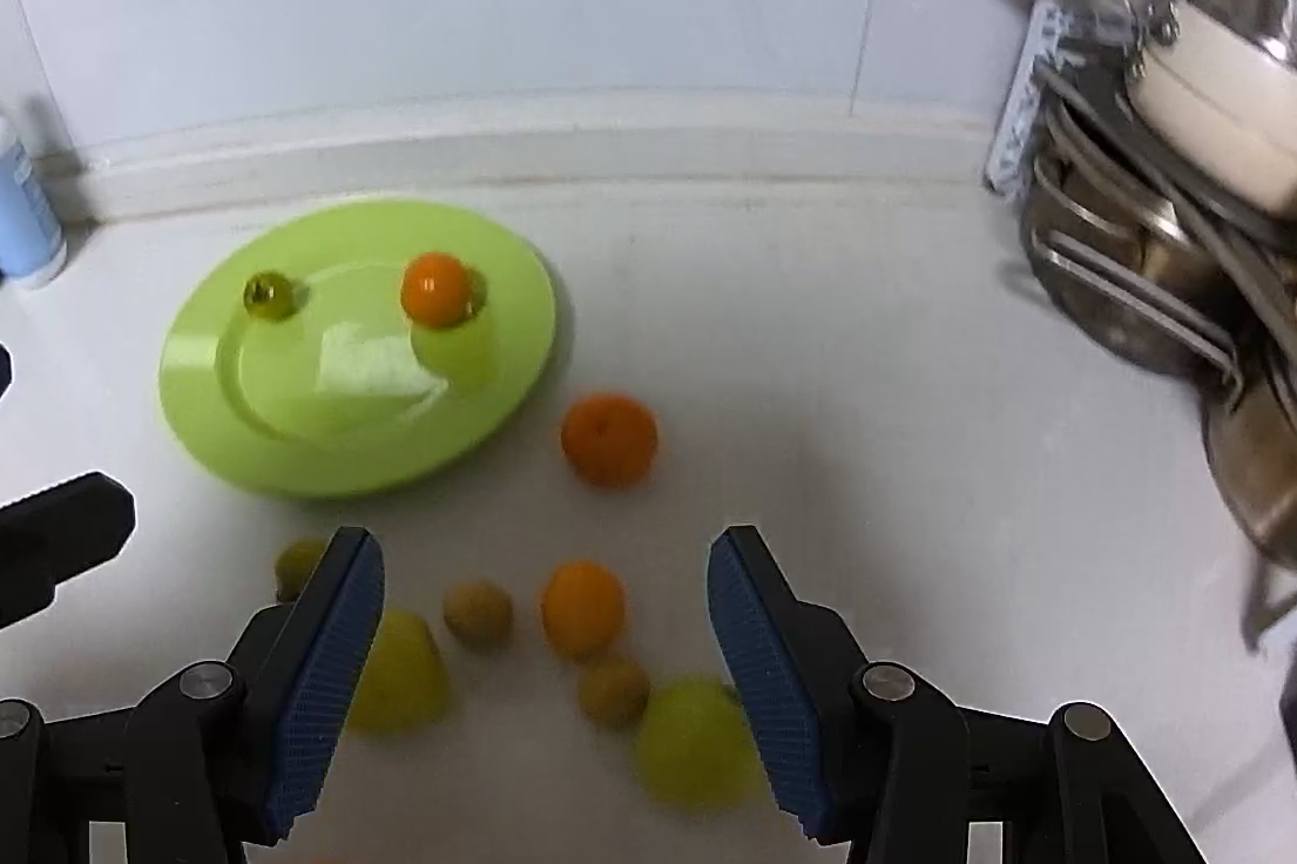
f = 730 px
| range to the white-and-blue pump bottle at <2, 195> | 39.2 centimetres. |
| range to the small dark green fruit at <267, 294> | 39.2 centimetres. |
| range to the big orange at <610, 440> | 30.4 centimetres. |
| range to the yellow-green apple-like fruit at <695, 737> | 20.5 centimetres. |
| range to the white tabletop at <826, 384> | 36.1 centimetres. |
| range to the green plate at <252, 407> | 35.6 centimetres. |
